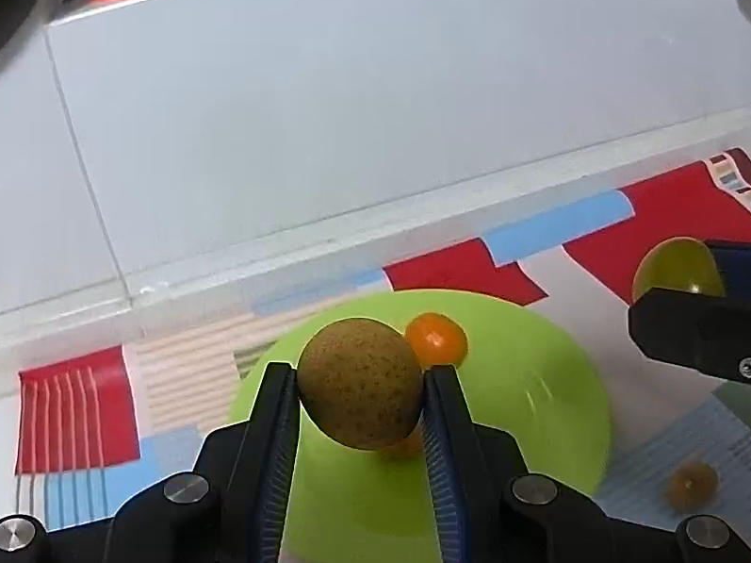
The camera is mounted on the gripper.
Determine whether the yellow-green fruit located at (675, 266) must move left or right to become horizontally centred in the image. Left
Picture-wise, does getting the speckled brown fruit located at (359, 384) to the yellow-green fruit located at (675, 266) require moving it down or up? Up
To get to the yellow-green fruit located at (675, 266), must the speckled brown fruit located at (359, 384) move right or left in the picture? Right
Hey, quick question: would the speckled brown fruit located at (359, 384) be narrow enough for the gripper if the fingers open to 0.053 m? Answer yes or no. Yes
